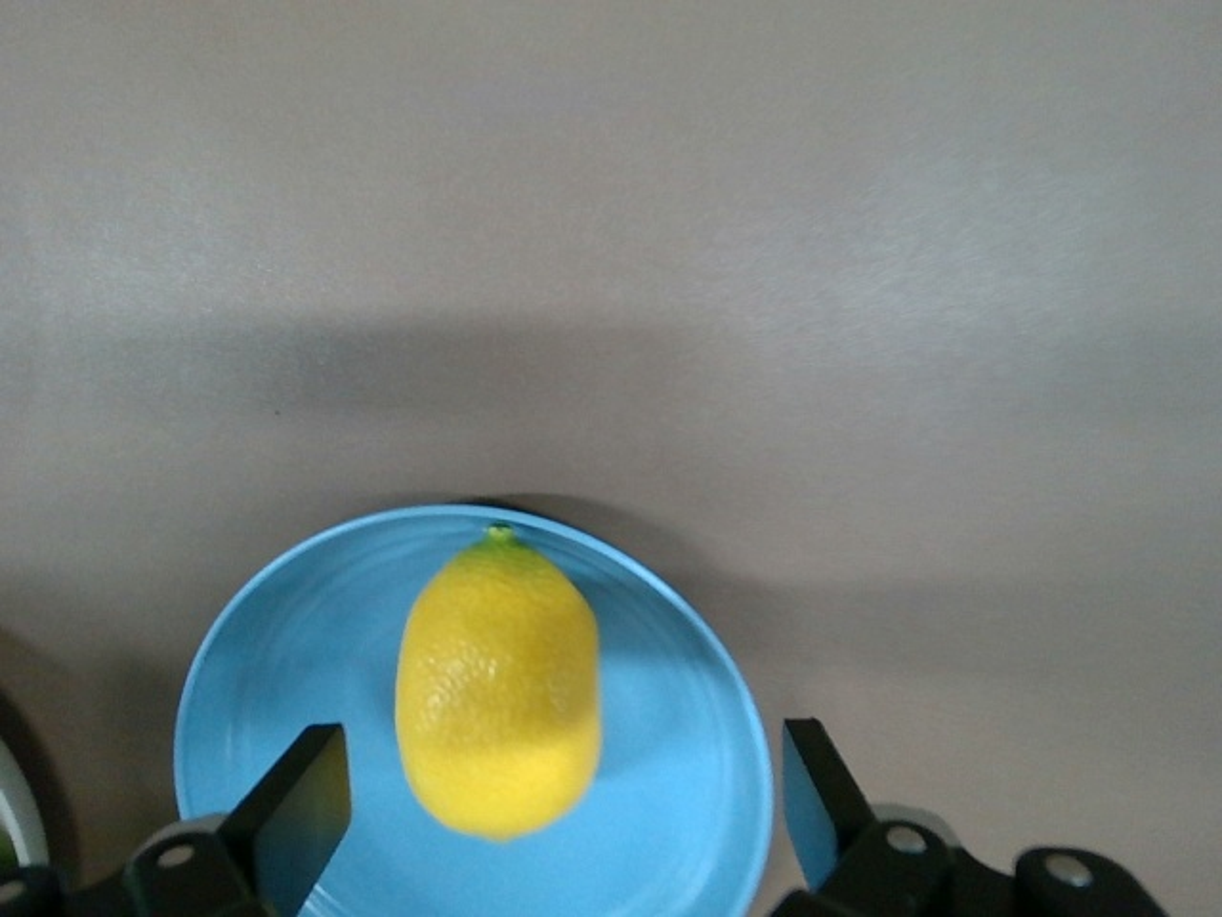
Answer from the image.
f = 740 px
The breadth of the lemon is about 56 millimeters.
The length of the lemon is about 90 millimeters.
